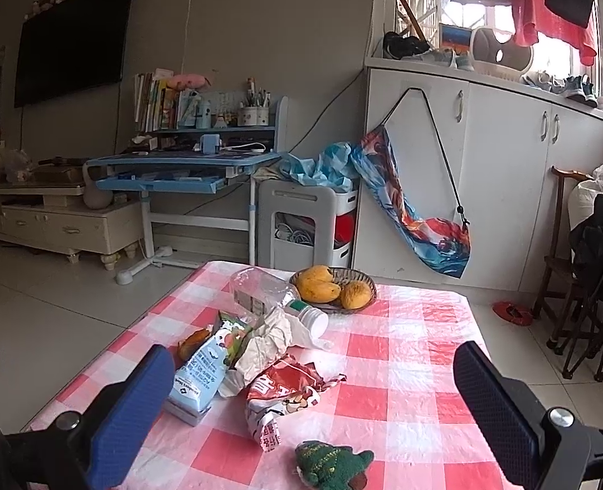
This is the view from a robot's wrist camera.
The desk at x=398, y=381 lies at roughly 37.4 centimetres from the camera.
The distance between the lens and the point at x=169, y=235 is 183.6 centimetres.
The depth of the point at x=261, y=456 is 26.8 centimetres.
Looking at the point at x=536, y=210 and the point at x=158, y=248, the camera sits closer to the point at x=536, y=210.
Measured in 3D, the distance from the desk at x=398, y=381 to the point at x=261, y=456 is 18.8 centimetres.
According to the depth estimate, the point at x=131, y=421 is 7.6 centimetres from the camera.
